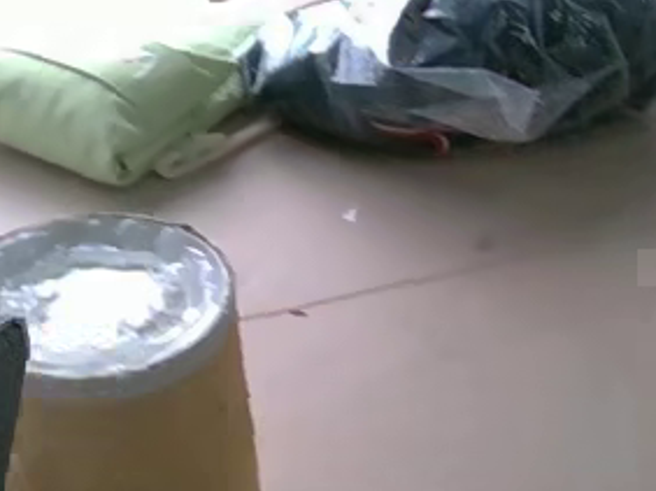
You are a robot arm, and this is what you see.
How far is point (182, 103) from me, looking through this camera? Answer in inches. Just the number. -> 15.3
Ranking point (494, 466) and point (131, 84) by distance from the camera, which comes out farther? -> point (131, 84)
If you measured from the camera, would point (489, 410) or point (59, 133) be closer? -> point (489, 410)
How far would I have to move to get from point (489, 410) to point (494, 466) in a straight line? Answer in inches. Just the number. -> 0.9
